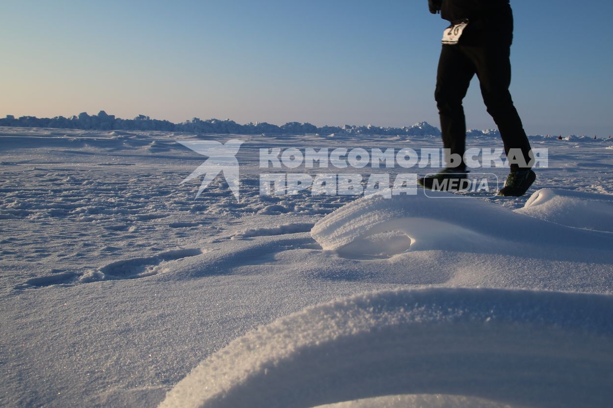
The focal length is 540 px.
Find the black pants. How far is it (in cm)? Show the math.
Position in the image: (491, 91)
Edge pixels: (466, 31), (512, 166)
Span in the image = √((512 − 466)² + (166 − 31)²) = 143 px
Physical span ≈ 80.0 cm
Depth = focal length × physical span / span in the image = 540 × 80.0 / 143 = 302.1 cm
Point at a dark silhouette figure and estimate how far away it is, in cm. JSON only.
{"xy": [477, 29], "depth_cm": 296.1}
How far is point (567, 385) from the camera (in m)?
1.061
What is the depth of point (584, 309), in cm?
106.9
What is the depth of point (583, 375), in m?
1.059
